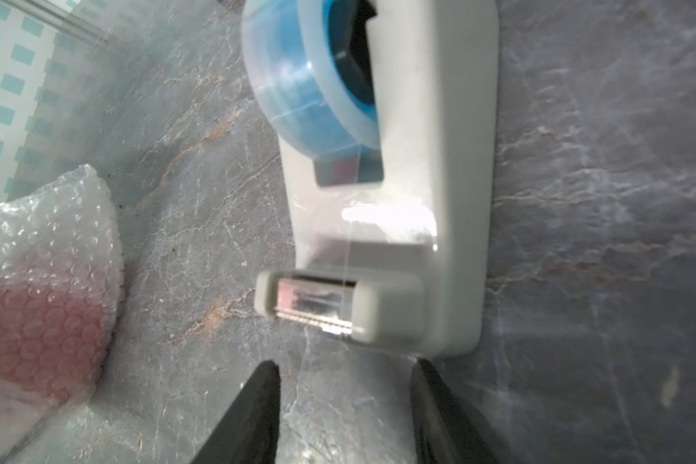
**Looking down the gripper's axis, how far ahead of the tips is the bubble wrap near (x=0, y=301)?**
69 millimetres

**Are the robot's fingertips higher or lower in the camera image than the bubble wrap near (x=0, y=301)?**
Lower

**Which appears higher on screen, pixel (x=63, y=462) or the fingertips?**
The fingertips

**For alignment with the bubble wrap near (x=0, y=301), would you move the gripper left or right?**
Left

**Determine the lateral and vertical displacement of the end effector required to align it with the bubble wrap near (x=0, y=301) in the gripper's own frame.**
Left 183 millimetres; down 35 millimetres

